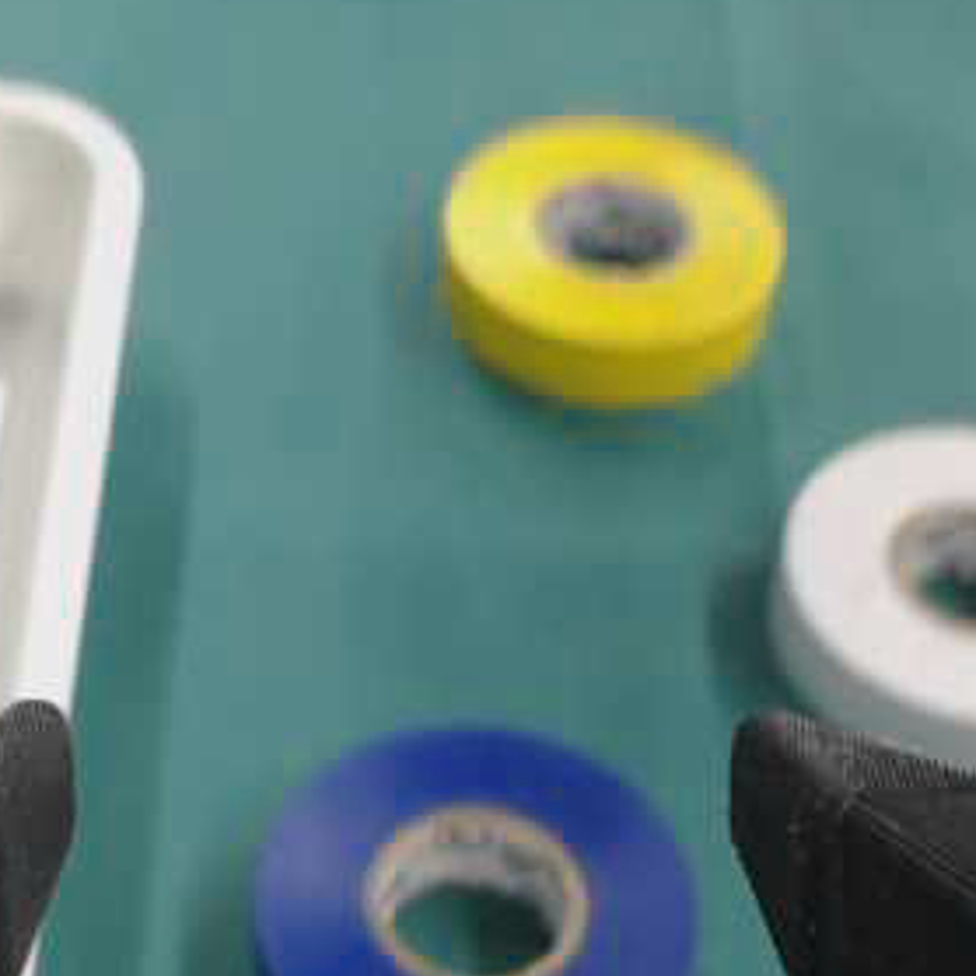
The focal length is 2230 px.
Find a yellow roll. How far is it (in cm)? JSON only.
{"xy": [610, 246], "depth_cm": 49.0}
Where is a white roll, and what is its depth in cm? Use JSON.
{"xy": [974, 603], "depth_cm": 44.3}
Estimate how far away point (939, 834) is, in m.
0.126
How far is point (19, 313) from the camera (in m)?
0.478
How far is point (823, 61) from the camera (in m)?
0.562
